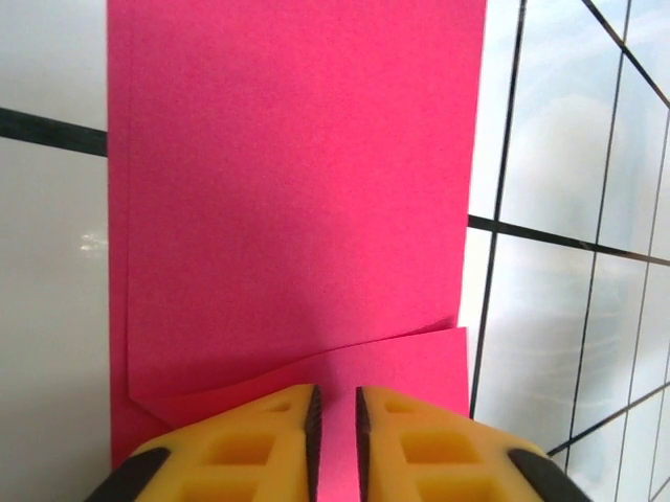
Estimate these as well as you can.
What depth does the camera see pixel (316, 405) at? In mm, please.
85
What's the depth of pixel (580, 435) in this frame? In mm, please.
219
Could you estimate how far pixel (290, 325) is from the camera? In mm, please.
91
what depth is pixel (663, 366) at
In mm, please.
328
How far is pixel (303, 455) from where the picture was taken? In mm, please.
66
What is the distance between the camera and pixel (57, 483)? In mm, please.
65
